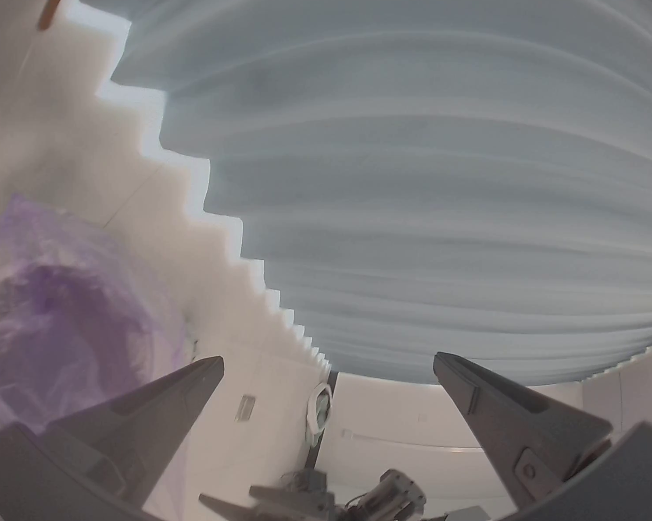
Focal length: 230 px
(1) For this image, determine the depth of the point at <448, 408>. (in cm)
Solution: Roughly 178.1 centimeters from the viewpoint.
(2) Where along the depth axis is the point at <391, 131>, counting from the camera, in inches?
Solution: I'd say 12.1 inches.
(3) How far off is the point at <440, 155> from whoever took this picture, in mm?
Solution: Roughly 357 millimeters.
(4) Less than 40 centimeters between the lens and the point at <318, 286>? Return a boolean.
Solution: false
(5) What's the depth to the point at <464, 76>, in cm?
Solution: I'd estimate 20.9 centimeters.
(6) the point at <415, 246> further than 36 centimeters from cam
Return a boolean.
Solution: true
